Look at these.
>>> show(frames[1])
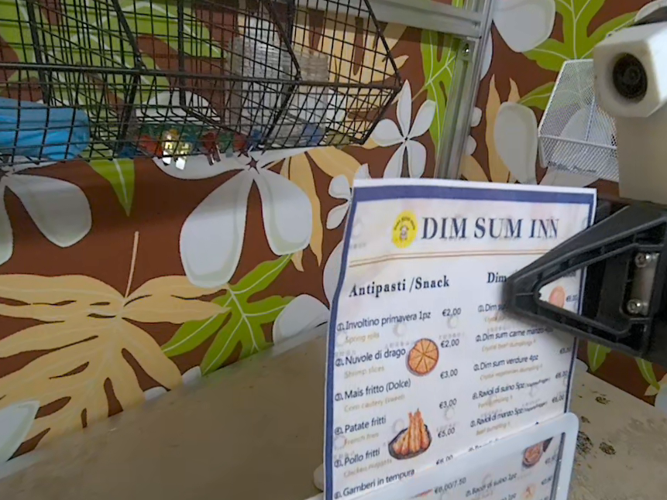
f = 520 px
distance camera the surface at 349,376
~7.2 inches
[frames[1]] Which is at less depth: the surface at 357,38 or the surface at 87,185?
the surface at 87,185
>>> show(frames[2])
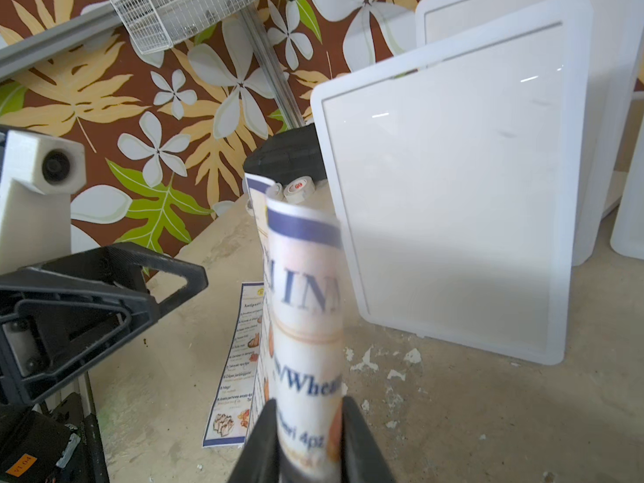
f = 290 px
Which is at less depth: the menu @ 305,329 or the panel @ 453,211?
the menu
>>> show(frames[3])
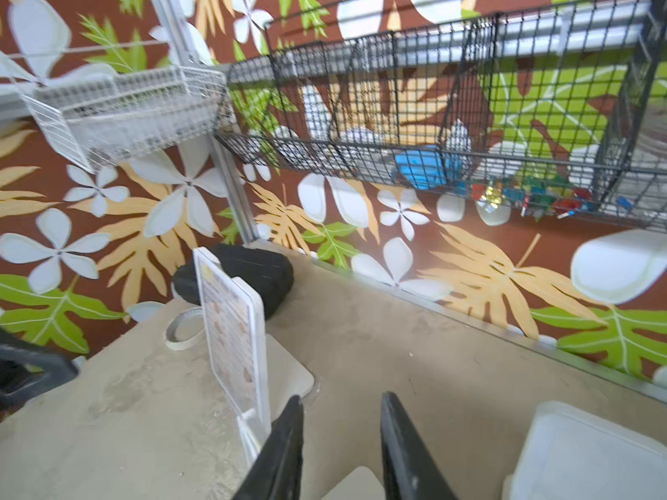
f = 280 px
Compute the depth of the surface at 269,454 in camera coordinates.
~2.7 inches
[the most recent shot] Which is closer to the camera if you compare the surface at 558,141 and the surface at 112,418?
the surface at 558,141
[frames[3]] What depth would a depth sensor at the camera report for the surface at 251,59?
~19.3 inches
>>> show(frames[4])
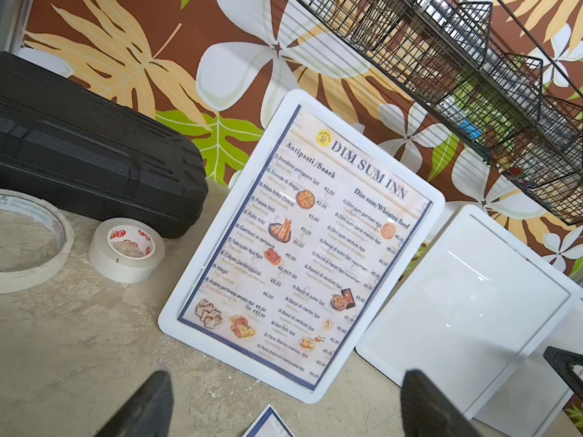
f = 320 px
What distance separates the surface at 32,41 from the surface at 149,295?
~16.0 inches
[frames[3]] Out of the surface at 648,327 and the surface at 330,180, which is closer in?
the surface at 648,327
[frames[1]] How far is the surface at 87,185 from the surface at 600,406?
~24.3 inches
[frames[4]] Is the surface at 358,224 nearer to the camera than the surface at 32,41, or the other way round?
the surface at 358,224
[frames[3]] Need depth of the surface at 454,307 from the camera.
~21.0 inches
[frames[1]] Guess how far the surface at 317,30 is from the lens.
~23.6 inches
